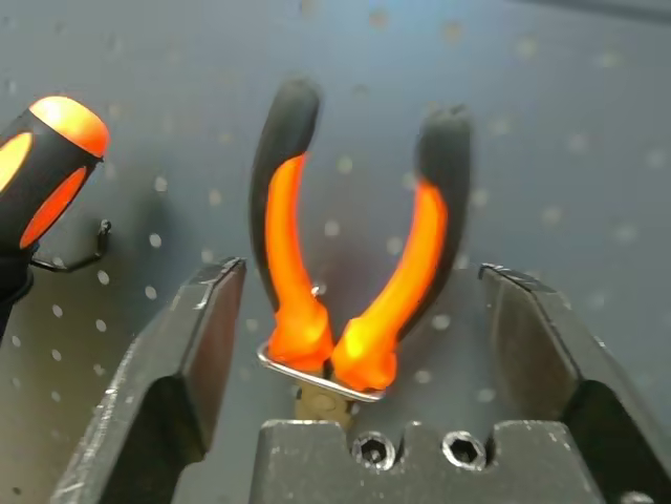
closer to camera: the spot at pixel 208,284 or the orange-and-black-handled pliers @ 386,309? Answer: The spot at pixel 208,284.
How much distance separates the camera from the spot at pixel 559,342? Don't use digits. Answer: Nine centimetres.
How far is it from the spot at pixel 404,46 over to the orange-and-black-handled pliers @ 386,309? Don't use digits. Answer: Nine centimetres.
